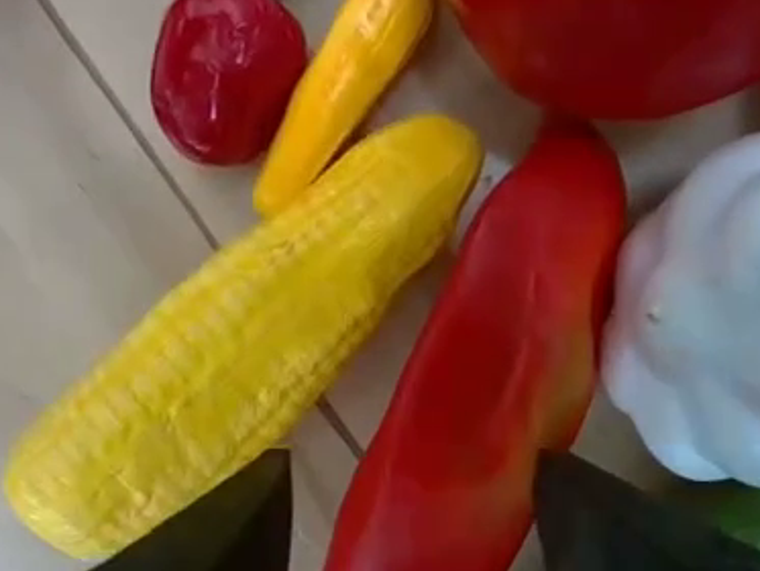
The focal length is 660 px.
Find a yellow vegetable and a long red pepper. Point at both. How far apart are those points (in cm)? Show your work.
Yellow vegetable: pixel (375, 29), depth ≈ 13.1 cm
Long red pepper: pixel (498, 382), depth ≈ 12.2 cm
Gap across the image ≈ 7.3 cm
Depth gap = 13.1 − 12.2 = 0.9 cm
Straight-line distance = √(gap across the image² + depth gap²) = √(7.3² + 0.9²) = 7.4 cm
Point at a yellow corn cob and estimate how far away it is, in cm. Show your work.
Pixel: (212, 378)
Edge pixels: (44, 537), (469, 132)
Span in the image = √((469 − 44)² + (537 − 132)²) = 587 px
Real span ≈ 11.7 cm
Distance from the camera = focal length × real span / span in the image = 660 × 11.7 / 587 = 13.2 cm
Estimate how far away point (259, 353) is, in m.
0.126
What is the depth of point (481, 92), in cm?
14.4
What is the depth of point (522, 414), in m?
0.123
